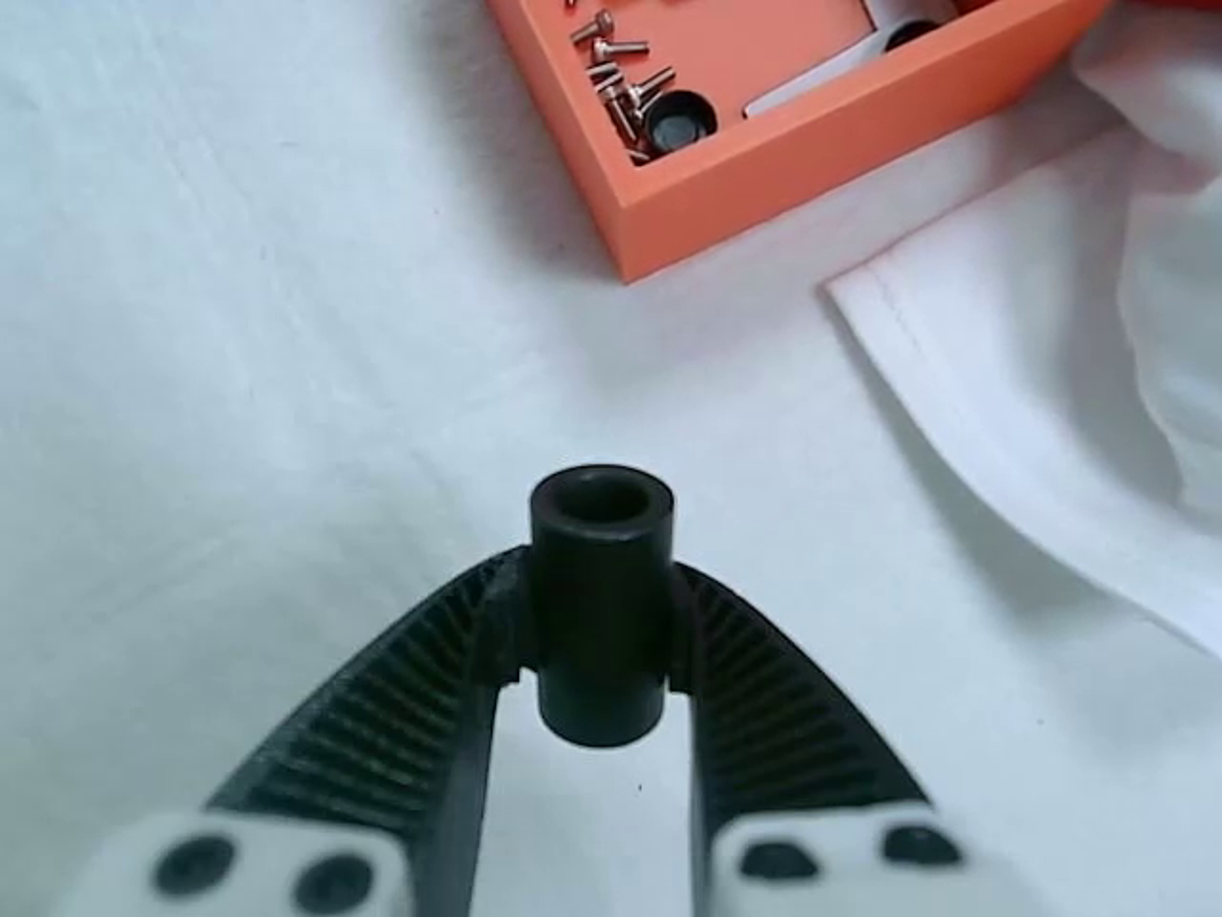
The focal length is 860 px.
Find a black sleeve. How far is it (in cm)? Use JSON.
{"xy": [604, 585], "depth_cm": 11.8}
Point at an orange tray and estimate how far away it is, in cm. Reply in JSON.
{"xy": [764, 172], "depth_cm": 16.1}
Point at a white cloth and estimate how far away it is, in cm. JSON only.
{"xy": [1070, 402], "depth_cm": 18.8}
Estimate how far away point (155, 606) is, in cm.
19.1
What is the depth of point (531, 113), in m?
0.198
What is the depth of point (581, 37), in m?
0.190
